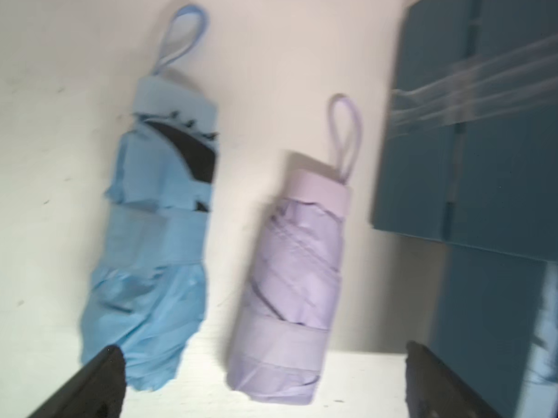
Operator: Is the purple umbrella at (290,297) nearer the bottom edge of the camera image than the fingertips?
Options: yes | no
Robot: no
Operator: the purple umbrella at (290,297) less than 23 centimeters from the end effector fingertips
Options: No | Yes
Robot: Yes
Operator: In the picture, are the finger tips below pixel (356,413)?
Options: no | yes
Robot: no
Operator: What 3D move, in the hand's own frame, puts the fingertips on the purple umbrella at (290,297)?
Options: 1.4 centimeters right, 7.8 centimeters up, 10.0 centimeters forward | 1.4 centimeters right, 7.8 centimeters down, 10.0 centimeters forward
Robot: 1.4 centimeters right, 7.8 centimeters down, 10.0 centimeters forward
